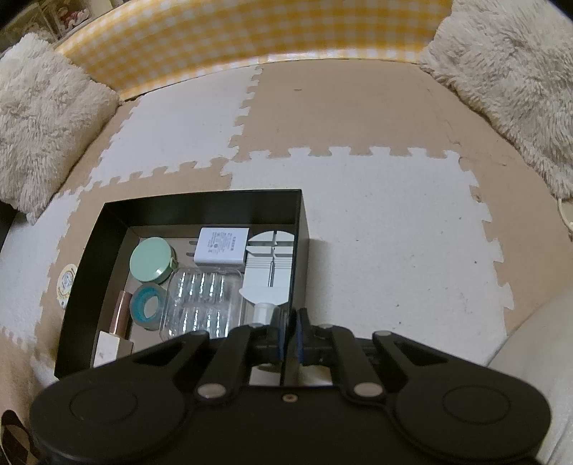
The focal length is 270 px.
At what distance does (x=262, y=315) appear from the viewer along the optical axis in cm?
18.2

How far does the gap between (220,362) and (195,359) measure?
12mm

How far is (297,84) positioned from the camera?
1.230 feet

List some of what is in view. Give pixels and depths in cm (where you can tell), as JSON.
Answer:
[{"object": "round sticker", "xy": [67, 284]}, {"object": "round mint-green tin", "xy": [150, 263], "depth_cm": 23.3}, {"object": "clear blister tray", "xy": [201, 304]}, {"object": "white power adapter", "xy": [221, 246], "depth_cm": 21.9}, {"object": "black box", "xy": [201, 204], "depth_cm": 21.0}, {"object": "teal tape ring", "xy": [147, 309]}]

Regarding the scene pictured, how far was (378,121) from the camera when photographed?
307 mm

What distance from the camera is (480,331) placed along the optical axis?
0.18 m

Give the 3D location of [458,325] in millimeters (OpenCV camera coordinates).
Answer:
(137, 64, 184)

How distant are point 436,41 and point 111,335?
0.63 meters

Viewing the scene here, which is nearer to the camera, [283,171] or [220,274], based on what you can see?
[220,274]

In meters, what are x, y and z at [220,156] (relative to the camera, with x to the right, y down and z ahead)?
(-0.090, -0.114, 0.312)

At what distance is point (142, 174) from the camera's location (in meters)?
0.33

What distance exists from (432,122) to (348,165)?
156 mm

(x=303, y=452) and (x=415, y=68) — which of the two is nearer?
(x=303, y=452)

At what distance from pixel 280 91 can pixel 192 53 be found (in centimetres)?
23.6

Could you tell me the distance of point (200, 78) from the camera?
1.480 feet

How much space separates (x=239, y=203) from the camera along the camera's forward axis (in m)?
0.20

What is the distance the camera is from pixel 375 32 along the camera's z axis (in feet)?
1.15

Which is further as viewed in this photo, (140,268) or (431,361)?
(140,268)
